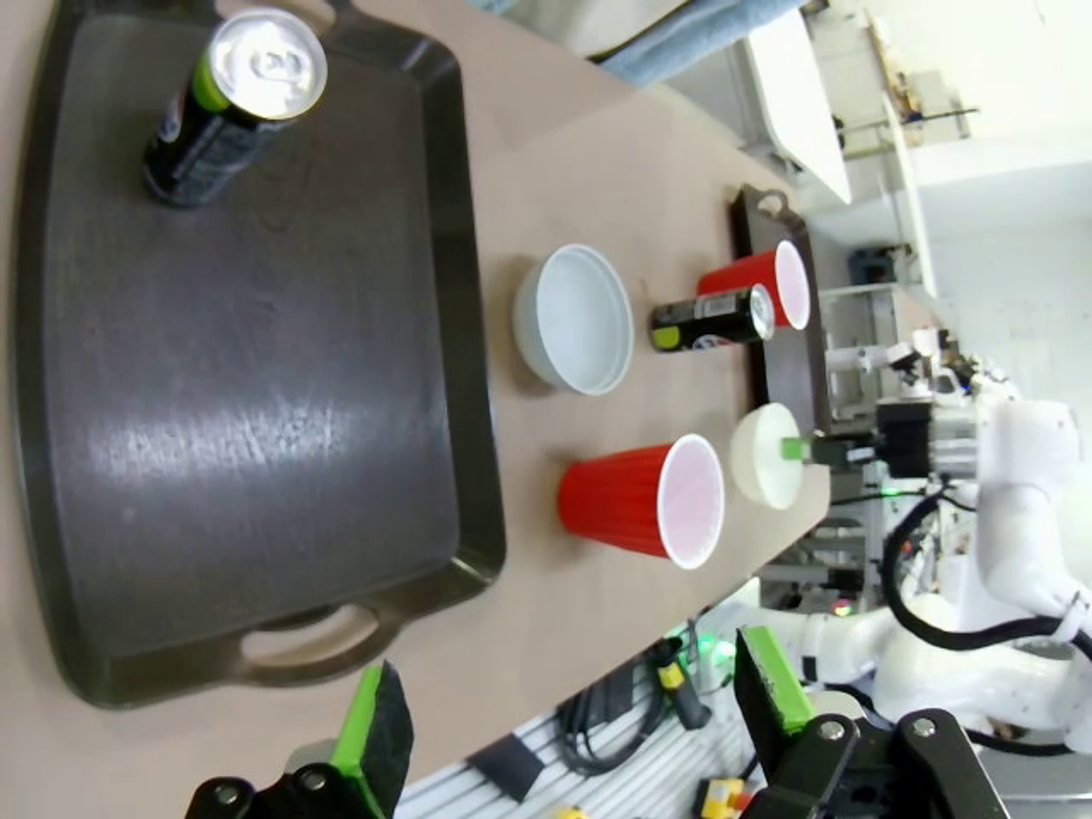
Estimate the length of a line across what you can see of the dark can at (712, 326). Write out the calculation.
Actual size ≈ 4.6 cm
Opposite edges: (708, 295), (715, 344)
Apparent size = √((715 − 708)² + (344 − 295)²) = 49 px
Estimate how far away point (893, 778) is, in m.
0.08
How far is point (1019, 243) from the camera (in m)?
3.16
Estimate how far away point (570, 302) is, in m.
0.49
